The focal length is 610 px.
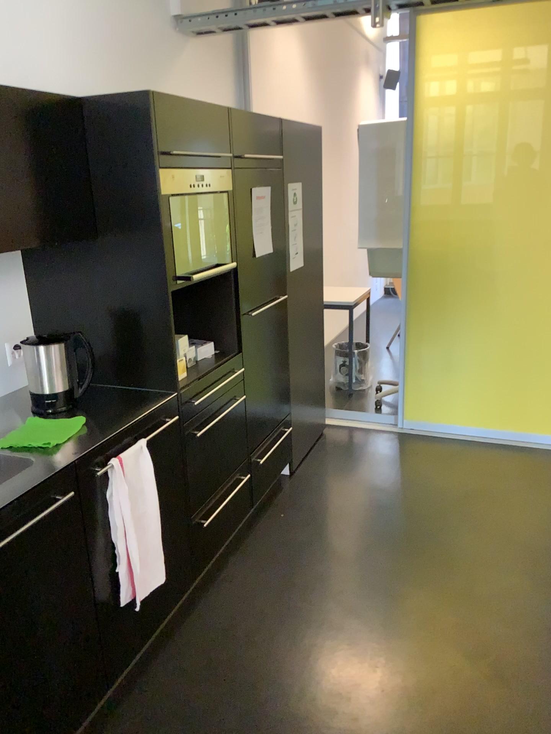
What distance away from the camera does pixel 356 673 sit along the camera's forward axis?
204 cm

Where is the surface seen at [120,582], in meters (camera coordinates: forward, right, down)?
(1.89, -0.48, 0.69)

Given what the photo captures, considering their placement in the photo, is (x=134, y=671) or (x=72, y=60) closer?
(x=134, y=671)

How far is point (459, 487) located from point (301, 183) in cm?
180

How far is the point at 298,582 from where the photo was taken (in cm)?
251

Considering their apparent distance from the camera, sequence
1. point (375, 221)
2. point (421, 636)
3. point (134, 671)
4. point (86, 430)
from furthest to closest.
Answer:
point (375, 221), point (421, 636), point (134, 671), point (86, 430)

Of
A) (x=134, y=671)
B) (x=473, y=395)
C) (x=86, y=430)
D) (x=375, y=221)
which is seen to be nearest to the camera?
(x=86, y=430)

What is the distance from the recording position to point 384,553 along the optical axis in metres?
2.68

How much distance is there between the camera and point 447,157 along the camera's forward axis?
11.4 ft

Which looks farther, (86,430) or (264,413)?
(264,413)

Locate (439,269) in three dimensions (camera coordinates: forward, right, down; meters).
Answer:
(3.67, 0.99, -0.54)

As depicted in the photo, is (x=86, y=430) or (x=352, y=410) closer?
(x=86, y=430)

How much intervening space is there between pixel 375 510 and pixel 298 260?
1.36m

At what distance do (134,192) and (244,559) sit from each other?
162 centimetres

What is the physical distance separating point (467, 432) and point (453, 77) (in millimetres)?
2096

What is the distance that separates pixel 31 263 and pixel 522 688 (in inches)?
86.9

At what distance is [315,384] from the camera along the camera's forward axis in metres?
3.78

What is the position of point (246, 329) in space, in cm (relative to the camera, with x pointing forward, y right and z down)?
(272, -12, -13)

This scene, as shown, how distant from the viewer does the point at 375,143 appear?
400cm

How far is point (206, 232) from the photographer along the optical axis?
233 centimetres

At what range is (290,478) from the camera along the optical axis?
132 inches

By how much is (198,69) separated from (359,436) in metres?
2.35

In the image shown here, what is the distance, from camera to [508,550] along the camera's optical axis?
265 cm
